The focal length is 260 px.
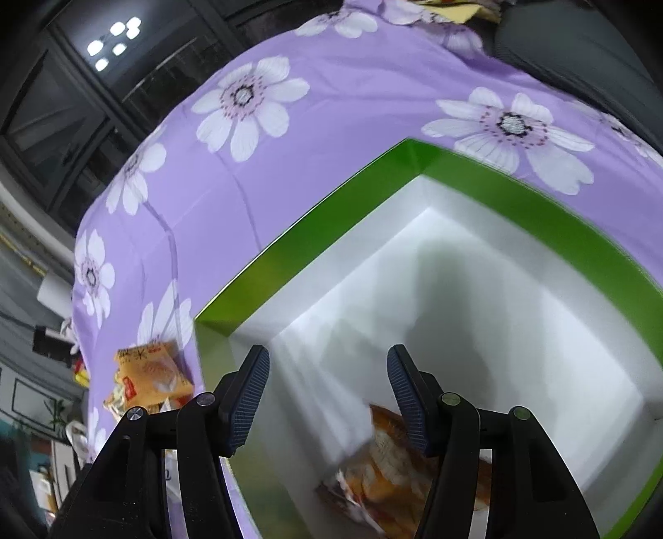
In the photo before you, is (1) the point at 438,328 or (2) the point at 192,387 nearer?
(1) the point at 438,328

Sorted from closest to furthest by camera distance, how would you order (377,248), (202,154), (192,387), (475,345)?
(475,345), (377,248), (192,387), (202,154)

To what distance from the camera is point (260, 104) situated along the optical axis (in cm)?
37.9

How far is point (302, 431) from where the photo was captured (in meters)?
0.156

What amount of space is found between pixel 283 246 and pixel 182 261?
29.1 cm

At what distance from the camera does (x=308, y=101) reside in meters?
0.376

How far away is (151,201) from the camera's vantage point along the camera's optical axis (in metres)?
0.417

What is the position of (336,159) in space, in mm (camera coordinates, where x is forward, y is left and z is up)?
(306, -9, 162)

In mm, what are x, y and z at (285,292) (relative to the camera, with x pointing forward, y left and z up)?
(187, 32, -7)

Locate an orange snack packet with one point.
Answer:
(381, 477)

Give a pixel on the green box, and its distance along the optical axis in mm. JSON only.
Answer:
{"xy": [456, 166], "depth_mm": 134}

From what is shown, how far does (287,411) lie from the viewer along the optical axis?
0.168 metres

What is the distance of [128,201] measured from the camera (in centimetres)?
41.3

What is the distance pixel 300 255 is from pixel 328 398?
0.327 ft

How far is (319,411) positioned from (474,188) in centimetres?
17.8

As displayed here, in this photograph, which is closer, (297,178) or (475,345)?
(475,345)

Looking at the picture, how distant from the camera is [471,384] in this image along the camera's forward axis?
12.6 cm

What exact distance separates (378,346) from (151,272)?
0.451 meters

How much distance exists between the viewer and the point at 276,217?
0.979ft
